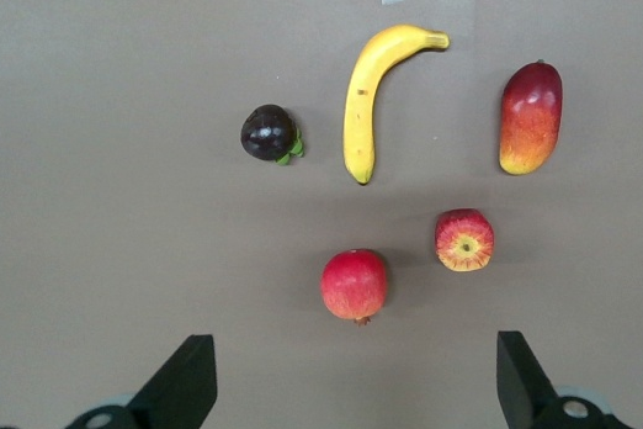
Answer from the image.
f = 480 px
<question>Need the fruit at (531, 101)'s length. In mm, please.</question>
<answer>114 millimetres</answer>
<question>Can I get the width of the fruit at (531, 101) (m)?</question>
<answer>0.059 metres</answer>
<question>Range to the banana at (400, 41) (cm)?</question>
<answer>50.5 centimetres</answer>
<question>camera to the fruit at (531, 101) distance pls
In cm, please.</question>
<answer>48.4 centimetres</answer>
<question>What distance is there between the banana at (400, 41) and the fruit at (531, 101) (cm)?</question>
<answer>14.9 centimetres</answer>
